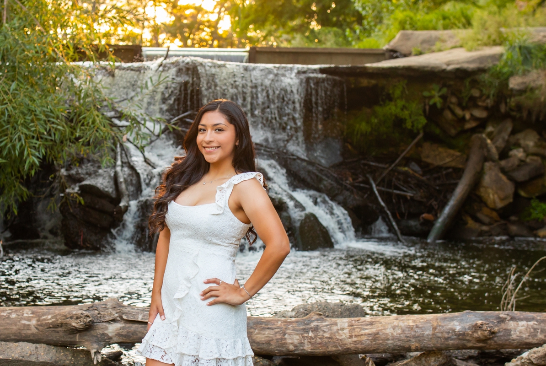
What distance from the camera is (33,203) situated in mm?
11963

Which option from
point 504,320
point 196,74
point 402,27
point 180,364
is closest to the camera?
point 180,364

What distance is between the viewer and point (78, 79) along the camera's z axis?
25.2 ft

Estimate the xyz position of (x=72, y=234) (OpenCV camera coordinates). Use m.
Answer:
(-3.07, 0.79, 11.32)

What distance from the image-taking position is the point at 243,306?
3.25 m

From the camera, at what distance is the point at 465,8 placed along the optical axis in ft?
62.6

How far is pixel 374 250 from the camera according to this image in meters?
12.1

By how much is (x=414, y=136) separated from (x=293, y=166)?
2707mm

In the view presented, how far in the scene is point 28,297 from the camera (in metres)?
7.61

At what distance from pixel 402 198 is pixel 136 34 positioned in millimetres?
6712

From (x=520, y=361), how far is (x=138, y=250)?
279 inches

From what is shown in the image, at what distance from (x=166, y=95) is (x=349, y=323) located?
30.7 feet

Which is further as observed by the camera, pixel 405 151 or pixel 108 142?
pixel 405 151

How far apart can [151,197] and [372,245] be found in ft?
12.4

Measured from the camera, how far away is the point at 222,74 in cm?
1390

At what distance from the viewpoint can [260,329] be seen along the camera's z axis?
5.20 metres

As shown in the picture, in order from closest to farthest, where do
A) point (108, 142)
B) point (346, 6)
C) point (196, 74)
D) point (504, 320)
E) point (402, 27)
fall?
point (504, 320), point (108, 142), point (196, 74), point (402, 27), point (346, 6)

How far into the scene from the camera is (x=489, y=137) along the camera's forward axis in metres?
14.8

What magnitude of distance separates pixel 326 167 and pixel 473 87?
10.0 ft

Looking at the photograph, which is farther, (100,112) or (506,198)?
(506,198)

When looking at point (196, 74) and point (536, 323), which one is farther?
point (196, 74)

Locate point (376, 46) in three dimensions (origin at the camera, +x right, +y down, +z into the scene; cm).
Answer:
(247, -331, 1890)

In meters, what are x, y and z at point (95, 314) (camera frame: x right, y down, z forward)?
(-1.26, 0.94, 5.27)
